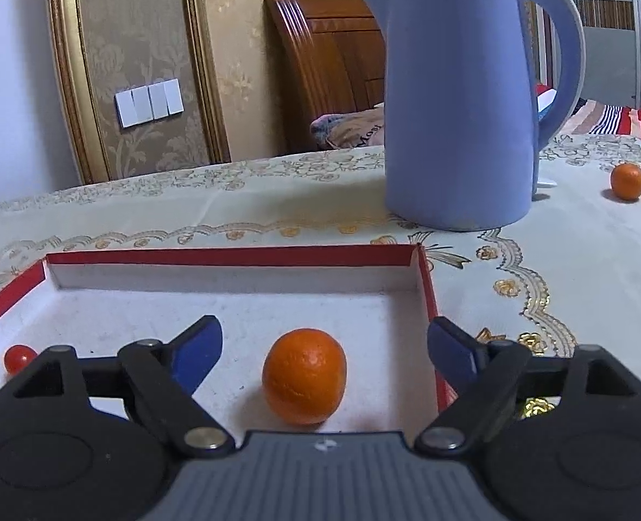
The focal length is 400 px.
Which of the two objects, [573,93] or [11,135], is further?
[11,135]

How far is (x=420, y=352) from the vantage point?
214 mm

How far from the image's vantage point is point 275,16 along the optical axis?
1.046 m

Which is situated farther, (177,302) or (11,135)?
(11,135)

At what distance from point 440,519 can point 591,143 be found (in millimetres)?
661

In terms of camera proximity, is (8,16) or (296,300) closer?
(296,300)

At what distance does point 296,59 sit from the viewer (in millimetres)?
1070

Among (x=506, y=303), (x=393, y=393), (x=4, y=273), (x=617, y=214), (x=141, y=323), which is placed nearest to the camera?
(x=393, y=393)

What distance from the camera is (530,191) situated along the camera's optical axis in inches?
13.50

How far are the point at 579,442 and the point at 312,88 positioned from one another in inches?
46.89

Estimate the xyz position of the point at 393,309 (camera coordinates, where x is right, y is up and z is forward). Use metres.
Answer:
(0.045, -0.031, 0.250)

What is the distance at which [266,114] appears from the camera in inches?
46.45

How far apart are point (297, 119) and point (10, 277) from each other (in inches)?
38.63

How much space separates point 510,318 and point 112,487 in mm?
235

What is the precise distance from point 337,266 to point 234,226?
169mm

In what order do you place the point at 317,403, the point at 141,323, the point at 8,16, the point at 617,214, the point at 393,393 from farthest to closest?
1. the point at 8,16
2. the point at 617,214
3. the point at 141,323
4. the point at 393,393
5. the point at 317,403

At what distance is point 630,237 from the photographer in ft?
0.918

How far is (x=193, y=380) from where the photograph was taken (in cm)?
10.7

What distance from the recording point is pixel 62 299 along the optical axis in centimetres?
30.0

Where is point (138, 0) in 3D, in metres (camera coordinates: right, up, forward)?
(-0.461, 0.637, 0.781)

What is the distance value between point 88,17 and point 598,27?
3446 millimetres

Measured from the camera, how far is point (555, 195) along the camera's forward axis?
37.3cm

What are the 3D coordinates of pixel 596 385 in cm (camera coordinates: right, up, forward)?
(6.3, -3.0, 7.4)
